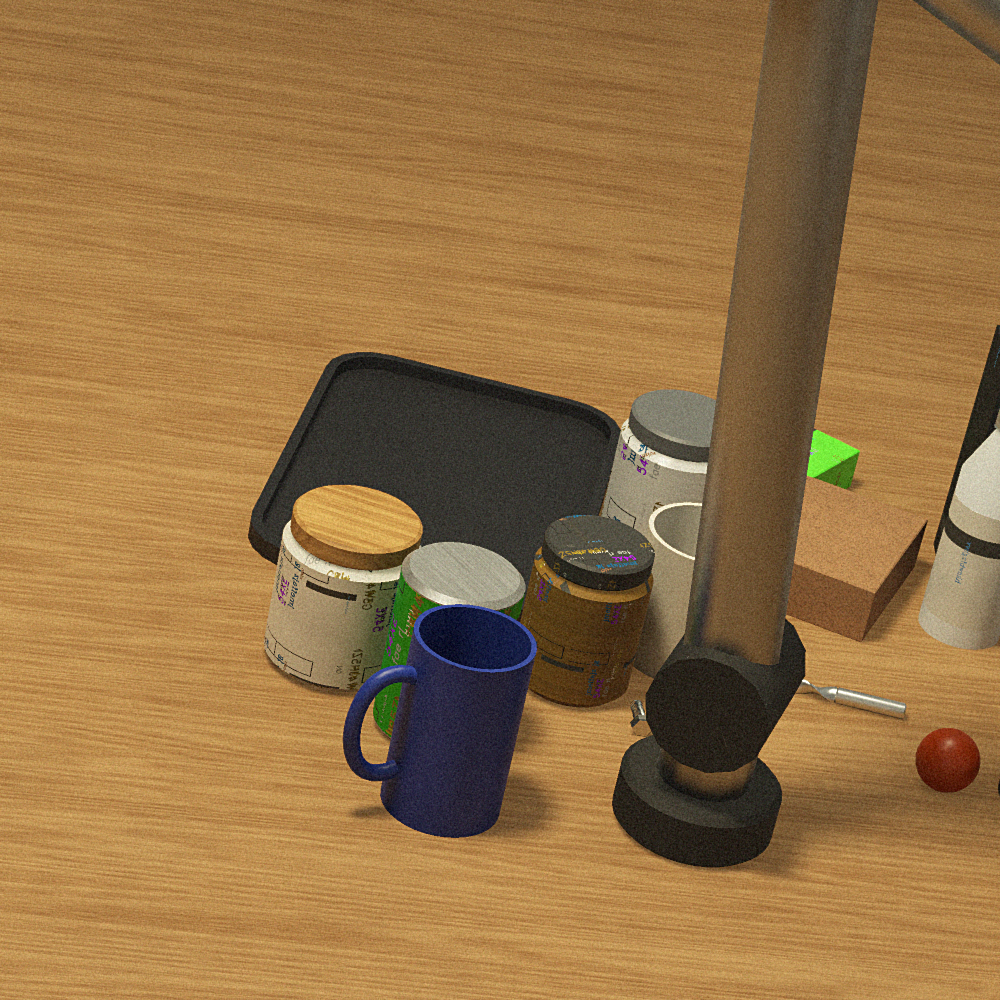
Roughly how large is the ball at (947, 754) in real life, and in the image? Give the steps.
Real span: about 3.9 cm
Edge pixels: (947, 728), (947, 792)
Span in the image = 792 - 728 = 64 px
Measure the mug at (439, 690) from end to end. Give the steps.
Real span: about 13.0 cm
Edge pixels: (408, 826), (459, 604)
Span in the image = sqrt((459 - 408)^2 + (826 - 604)^2) = 228 px
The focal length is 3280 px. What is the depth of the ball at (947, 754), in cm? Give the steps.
Distance from the camera = focal length * real span / span in the image = 3280 * 3.9 / 64 = 199.9 cm
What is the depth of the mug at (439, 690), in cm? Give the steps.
Distance from the camera = focal length * real span / span in the image = 3280 * 13.0 / 228 = 187.0 cm
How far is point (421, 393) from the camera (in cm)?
235.0
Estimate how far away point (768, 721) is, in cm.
185.0
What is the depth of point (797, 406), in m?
1.787
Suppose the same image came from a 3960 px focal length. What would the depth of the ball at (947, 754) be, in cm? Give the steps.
Distance from the camera = focal length * real span / span in the image = 3960 * 3.9 / 64 = 241.3 cm
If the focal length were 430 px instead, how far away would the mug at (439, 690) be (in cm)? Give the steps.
Distance from the camera = focal length * real span / span in the image = 430 * 13.0 / 228 = 24.5 cm
